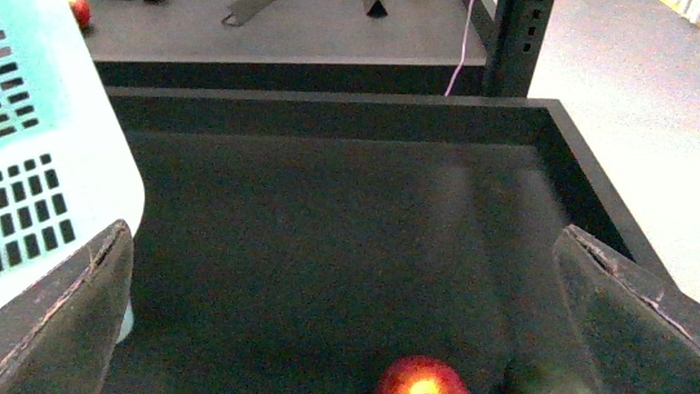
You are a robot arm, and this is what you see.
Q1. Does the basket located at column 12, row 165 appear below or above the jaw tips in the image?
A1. Above.

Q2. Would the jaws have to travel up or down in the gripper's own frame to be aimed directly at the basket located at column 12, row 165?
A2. Down.

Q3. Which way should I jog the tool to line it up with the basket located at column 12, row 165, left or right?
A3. left

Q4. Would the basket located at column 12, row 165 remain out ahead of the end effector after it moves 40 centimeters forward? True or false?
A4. False.

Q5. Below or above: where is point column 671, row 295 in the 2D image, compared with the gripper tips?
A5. Below.

